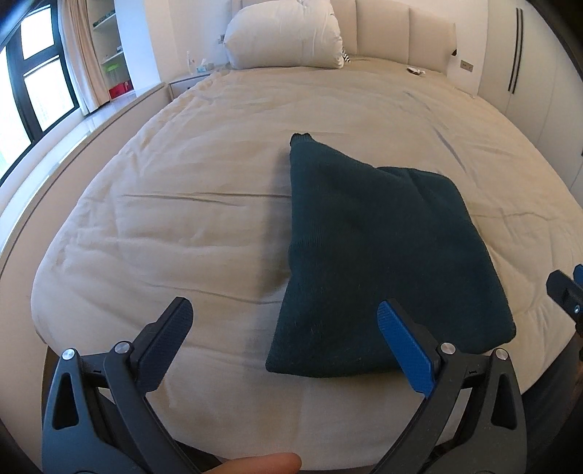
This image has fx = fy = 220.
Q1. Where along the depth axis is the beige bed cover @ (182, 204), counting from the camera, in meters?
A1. ~0.225 m

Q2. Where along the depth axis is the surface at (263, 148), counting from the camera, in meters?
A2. ~0.289 m

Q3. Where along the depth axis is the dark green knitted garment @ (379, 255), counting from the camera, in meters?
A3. ~0.157 m

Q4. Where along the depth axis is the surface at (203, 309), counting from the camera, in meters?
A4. ~0.154 m

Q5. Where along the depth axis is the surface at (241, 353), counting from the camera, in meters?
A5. ~0.133 m

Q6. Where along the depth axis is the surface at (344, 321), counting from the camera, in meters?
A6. ~0.127 m

